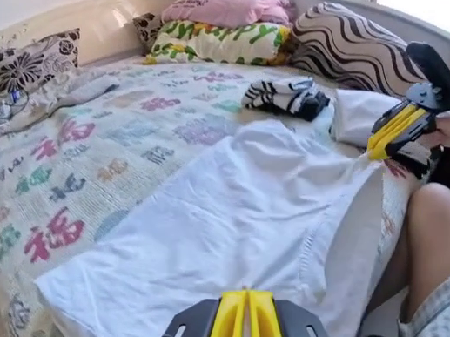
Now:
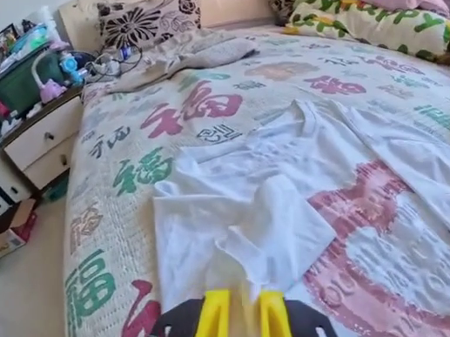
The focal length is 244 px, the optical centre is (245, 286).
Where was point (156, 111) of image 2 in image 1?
[39, 143]
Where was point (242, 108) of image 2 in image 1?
[93, 131]
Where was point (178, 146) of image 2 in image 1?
[53, 163]
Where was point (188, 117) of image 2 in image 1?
[60, 143]
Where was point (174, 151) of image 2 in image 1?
[50, 166]
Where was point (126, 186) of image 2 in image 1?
[22, 191]
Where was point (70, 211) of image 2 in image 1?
out of view
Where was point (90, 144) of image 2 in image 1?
out of view
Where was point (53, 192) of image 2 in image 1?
out of view
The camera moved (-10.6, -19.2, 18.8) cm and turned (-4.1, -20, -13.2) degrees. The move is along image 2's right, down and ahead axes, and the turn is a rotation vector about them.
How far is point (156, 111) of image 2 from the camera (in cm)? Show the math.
Same point in image 1: (39, 143)
Lens distortion: too large to triangulate
Estimated depth ≈ 43.8 cm
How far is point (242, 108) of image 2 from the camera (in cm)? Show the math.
Same point in image 1: (93, 131)
Lens distortion: too large to triangulate
Estimated depth ≈ 37.6 cm
